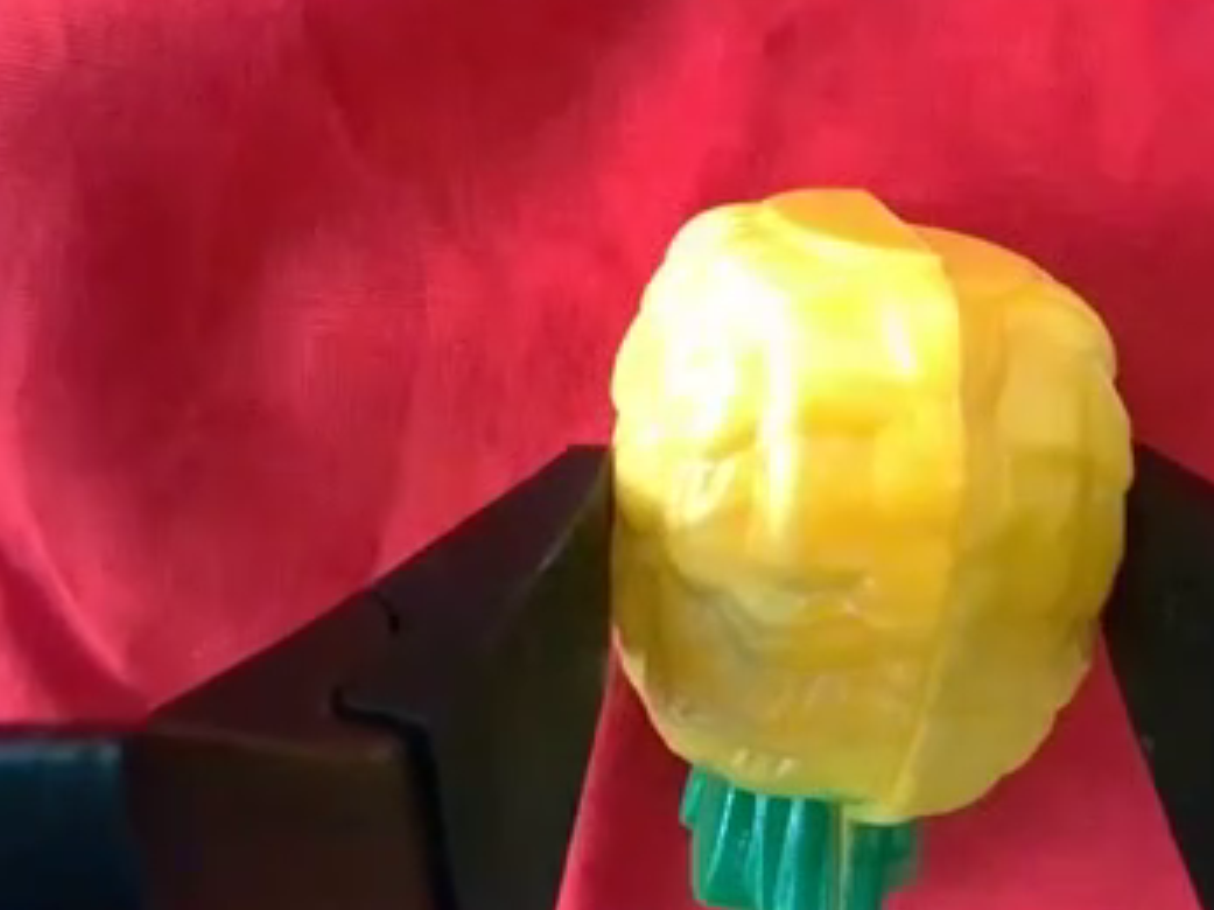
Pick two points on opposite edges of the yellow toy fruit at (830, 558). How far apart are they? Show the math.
Actual size ≈ 4.3 cm
Endpoints: (610, 558), (1121, 558)
Apparent size = 1121 − 610 = 511 px
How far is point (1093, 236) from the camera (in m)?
0.125
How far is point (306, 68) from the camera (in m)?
0.112
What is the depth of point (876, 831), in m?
0.102
